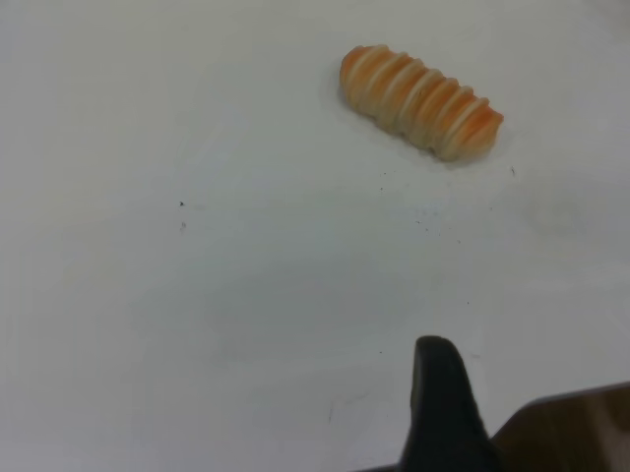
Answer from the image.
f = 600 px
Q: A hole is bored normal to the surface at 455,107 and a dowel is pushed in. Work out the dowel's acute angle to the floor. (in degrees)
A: 85°
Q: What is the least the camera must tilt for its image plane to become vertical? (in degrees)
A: 63°
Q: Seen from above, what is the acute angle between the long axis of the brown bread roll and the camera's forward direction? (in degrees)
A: 45°
